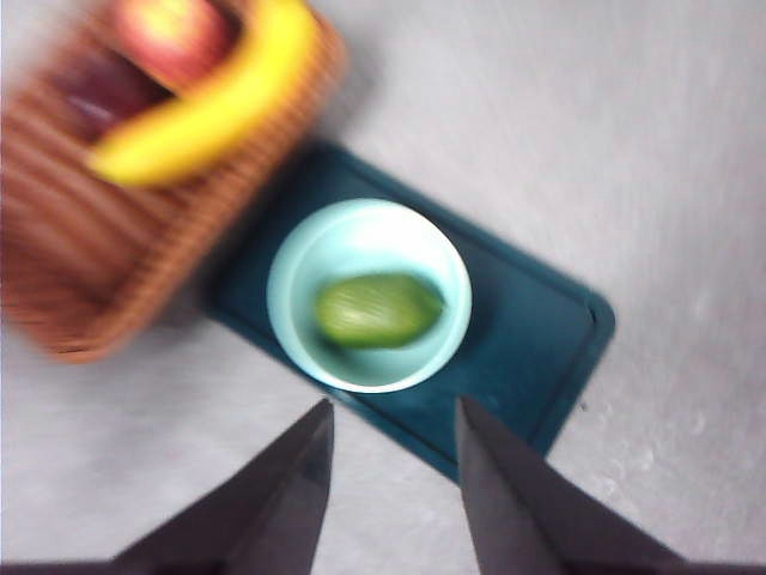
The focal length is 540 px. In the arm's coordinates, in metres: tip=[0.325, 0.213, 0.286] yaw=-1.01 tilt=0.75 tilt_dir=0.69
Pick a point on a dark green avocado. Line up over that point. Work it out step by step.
Dark green avocado: pixel (380, 309)
Where the gripper would land: (437, 467)
Error right in the picture ≈ -0.032 m
Error up in the picture ≈ 0.091 m
Picture right, in the arm's axes = (cos(yaw), sin(yaw)) = (cos(-1.01), sin(-1.01)) = (0.532, -0.847)
Picture up, in the arm's axes = (-sin(yaw), cos(yaw)) = (0.847, 0.532)
Move = error right × picture right + error up × picture up = -0.032 × (0.532, -0.847) + 0.091 × (0.847, 0.532) = (0.060, 0.076) m
Goal = tip + move = (0.325, 0.213) + (0.060, 0.076) = (0.385, 0.289) m
Distance to move = √(0.060² + 0.076²) = 0.097 m
Lined up before moving (within 0.02 m)? 0.097 ≥ 0.02, so no
